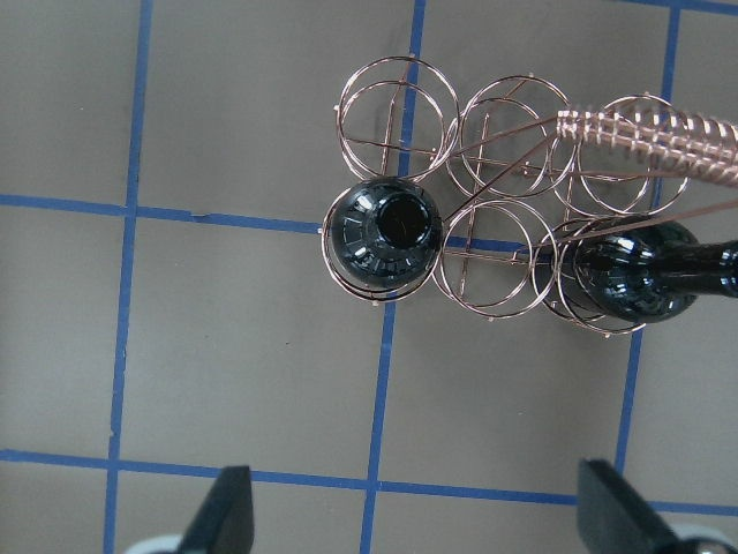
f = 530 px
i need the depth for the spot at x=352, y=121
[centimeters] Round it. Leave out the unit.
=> 49
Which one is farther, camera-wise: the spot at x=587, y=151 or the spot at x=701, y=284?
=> spot at x=587, y=151
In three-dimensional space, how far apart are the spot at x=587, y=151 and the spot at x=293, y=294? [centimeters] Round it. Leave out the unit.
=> 31
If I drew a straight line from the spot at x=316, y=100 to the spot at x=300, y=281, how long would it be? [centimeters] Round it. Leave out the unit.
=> 17
